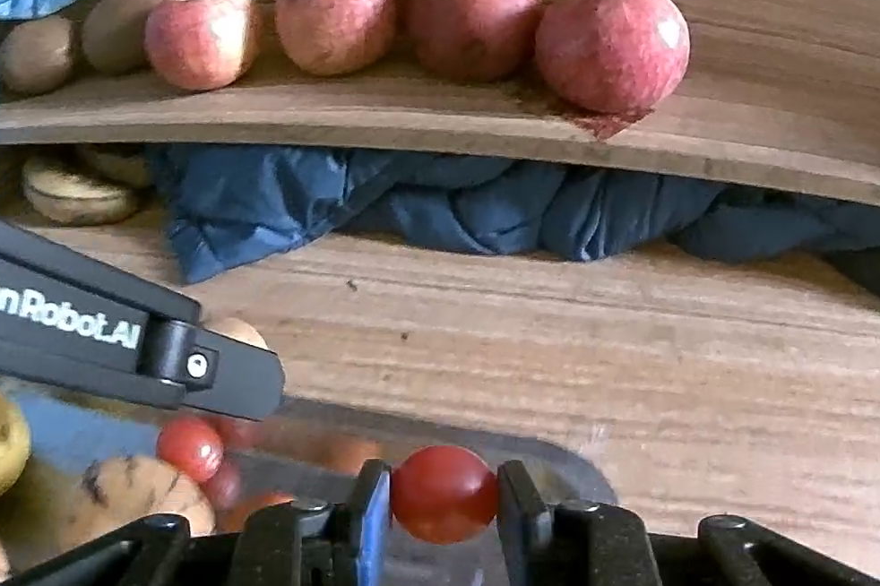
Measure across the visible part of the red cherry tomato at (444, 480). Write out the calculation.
Physical size ≈ 2.1 cm
Edges: (444, 445), (444, 545)
Size in the image = 545 − 445 = 100 px
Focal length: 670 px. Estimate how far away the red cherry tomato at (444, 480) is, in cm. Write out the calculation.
Depth = focal length × physical size / size in the image = 670 × 2.1 / 100 = 14.1 cm
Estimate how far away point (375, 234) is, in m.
0.342
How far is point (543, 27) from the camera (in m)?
0.278
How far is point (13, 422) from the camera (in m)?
0.219
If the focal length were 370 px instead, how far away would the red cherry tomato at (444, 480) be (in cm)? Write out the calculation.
Depth = focal length × physical size / size in the image = 370 × 2.1 / 100 = 7.8 cm
